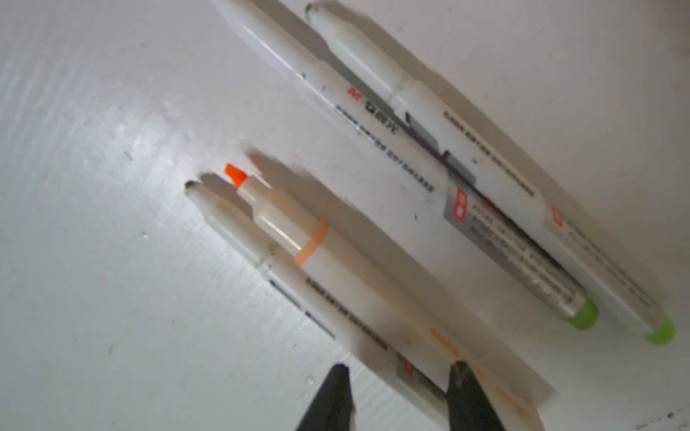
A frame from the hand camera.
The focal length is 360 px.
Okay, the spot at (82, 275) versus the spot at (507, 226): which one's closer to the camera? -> spot at (507, 226)
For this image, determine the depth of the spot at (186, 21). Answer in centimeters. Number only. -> 9.3
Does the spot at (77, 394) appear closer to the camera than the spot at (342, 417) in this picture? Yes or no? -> no
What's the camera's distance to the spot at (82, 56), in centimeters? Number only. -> 10.0
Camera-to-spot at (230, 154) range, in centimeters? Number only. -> 10.4
